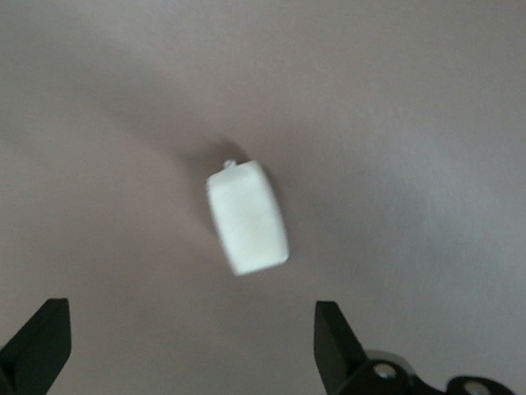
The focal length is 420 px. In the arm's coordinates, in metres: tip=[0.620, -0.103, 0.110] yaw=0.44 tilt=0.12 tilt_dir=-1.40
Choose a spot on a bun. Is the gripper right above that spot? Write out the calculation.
Bun: at (246, 218)
Where the gripper would land: (208, 221)
Gap right in the image ≈ 0.024 m
Gap up in the image ≈ 0.014 m
Image right, in the arm's axes = (cos(yaw), sin(yaw)) = (cos(0.44), sin(0.44)) = (0.905, 0.426)
Image up, in the arm's axes = (-sin(yaw), cos(yaw)) = (-0.426, 0.905)
Move = gap right × image right + gap up × image up = 0.024 × (0.905, 0.426) + 0.014 × (-0.426, 0.905) = (0.016, 0.023) m
Goal = tip + move = (0.620, -0.103) + (0.016, 0.023) = (0.636, -0.080) m
Distance to move = √(0.016² + 0.023²) = 0.028 m
Lined up (within 0.02 m)? 0.028 ≥ 0.02, so no
